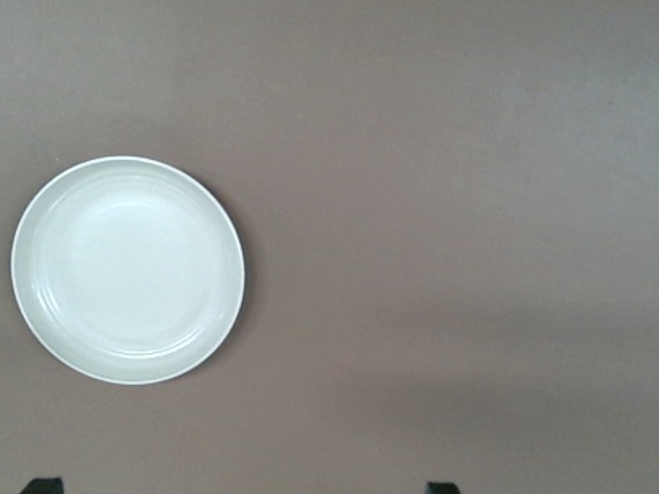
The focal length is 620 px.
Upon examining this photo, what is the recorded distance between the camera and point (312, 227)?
0.543 m

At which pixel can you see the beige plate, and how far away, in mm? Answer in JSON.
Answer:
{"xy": [130, 269], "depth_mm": 531}

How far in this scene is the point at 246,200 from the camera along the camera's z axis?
1.752ft

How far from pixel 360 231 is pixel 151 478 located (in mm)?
308

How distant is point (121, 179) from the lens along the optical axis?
0.512 meters

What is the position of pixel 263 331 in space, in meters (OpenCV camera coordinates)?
(-0.060, 0.077, 0.553)

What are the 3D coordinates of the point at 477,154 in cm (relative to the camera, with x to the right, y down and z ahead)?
(12.7, -8.0, 54.4)

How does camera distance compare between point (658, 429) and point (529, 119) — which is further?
point (658, 429)

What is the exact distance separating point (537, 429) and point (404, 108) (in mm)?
326

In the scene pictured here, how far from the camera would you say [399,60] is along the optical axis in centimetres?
52.6

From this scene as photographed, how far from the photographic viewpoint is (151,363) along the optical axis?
1.772ft

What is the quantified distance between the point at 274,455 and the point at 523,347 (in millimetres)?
253

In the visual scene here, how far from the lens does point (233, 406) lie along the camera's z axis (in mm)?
562

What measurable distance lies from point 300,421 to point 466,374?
0.161 m

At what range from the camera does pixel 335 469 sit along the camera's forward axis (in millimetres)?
579

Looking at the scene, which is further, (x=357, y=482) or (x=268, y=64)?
(x=357, y=482)

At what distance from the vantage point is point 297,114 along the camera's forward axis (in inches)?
20.71

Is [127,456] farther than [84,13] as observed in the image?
Yes
